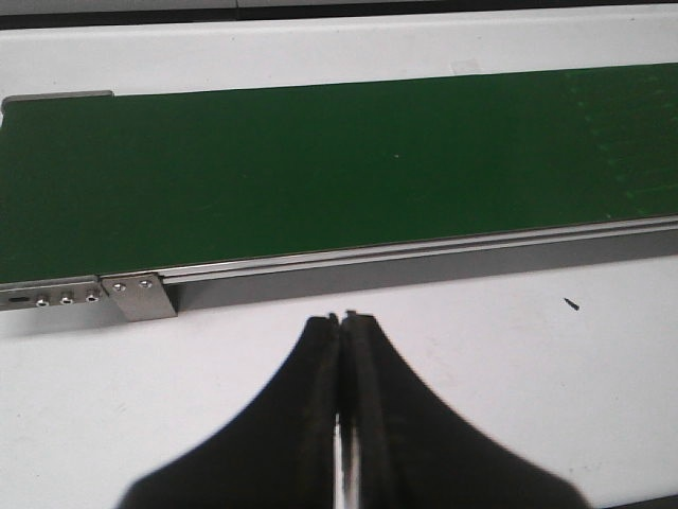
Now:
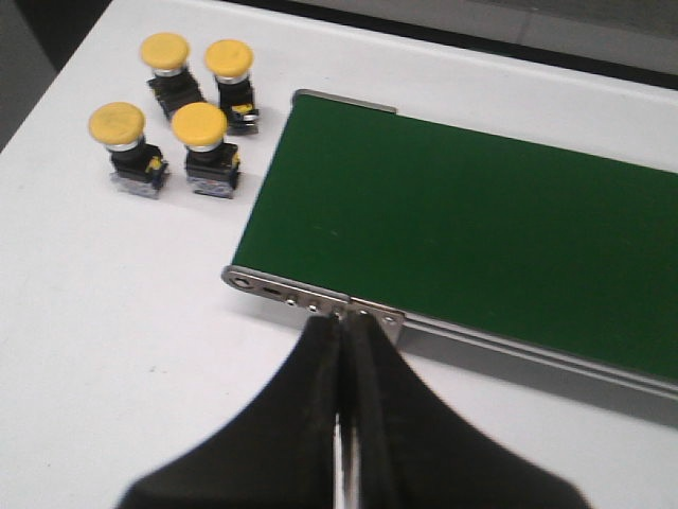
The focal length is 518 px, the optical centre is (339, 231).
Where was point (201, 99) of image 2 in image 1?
out of view
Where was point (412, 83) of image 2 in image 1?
[145, 66]
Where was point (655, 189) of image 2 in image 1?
[358, 100]
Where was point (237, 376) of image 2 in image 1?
[26, 396]
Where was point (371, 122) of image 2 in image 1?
[88, 109]
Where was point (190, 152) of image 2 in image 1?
out of view
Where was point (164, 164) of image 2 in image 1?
out of view
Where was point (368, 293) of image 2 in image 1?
[116, 266]
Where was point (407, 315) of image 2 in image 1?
[163, 272]
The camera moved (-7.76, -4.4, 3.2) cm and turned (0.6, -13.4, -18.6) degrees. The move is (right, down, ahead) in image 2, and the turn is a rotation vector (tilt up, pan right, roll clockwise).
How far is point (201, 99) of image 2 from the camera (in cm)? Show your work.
In image 1: out of view, so can't triangulate
Depth ≈ 44.1 cm
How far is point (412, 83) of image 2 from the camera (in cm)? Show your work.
In image 1: (145, 66)
Lens distortion: small
Without the rotation = (145, 66) rotated by (-0.6, 13.4, 18.6) degrees = (330, 47)
Shift in x = 330 - 412 = -82 px
Pixels from centre = 330 - 339 = -9 px
Depth = (focal length · move right - pixels from centre · move ahead) / shift = (518 · (-7.76) - (-9) · 3.2) / (-82) = (-4019.68 - (-28.8)) / (-82) = -3990.88 / (-82) = 48.7 cm
